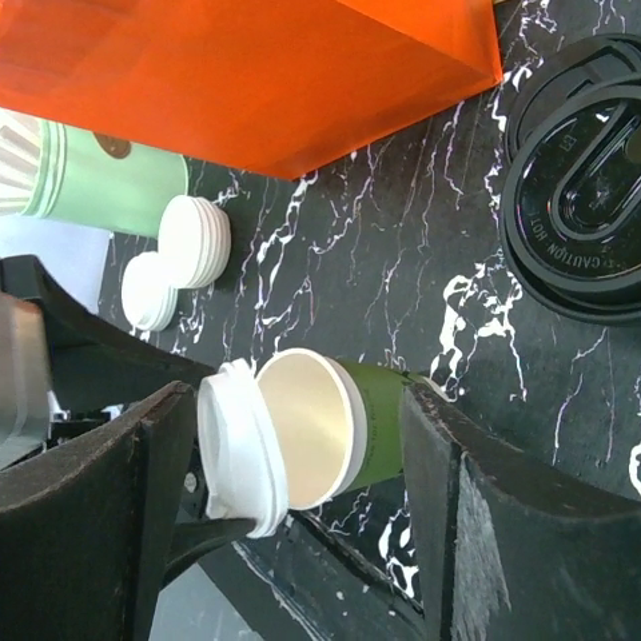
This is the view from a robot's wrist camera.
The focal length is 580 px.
For someone standing across from the camera and looking straight back at it, is the round white plastic lid at pixel (241, 457) to the left or right of the black lid at pixel (594, 60)?

right

Looking from the camera, where would a wedge on the round white plastic lid at pixel (241, 457) stop it from drifting sideways into the black lid at pixel (594, 60), left or right?

right

